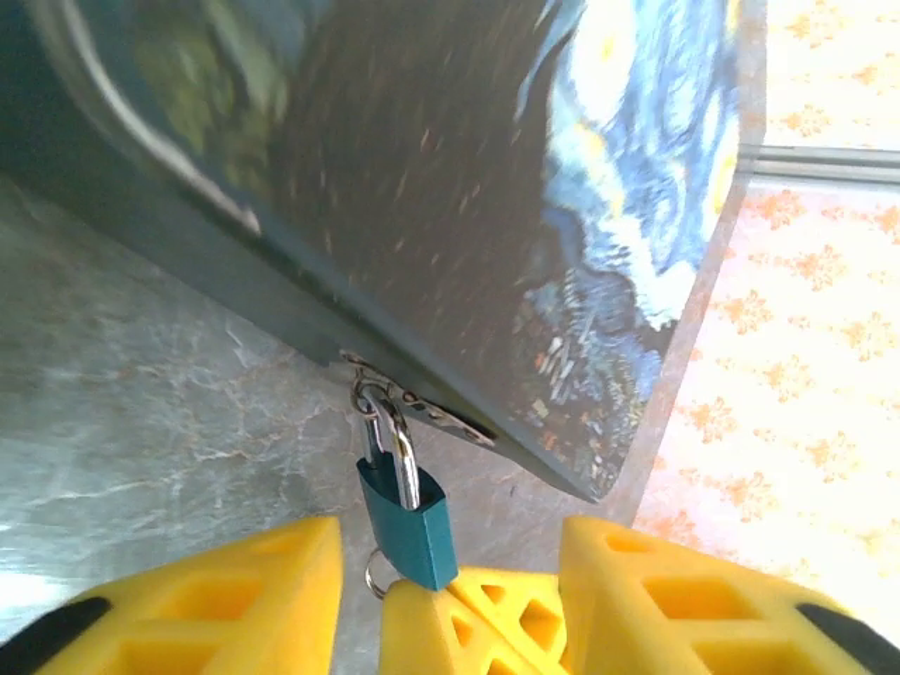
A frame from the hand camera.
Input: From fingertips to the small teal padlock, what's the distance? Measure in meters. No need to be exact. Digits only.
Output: 0.02
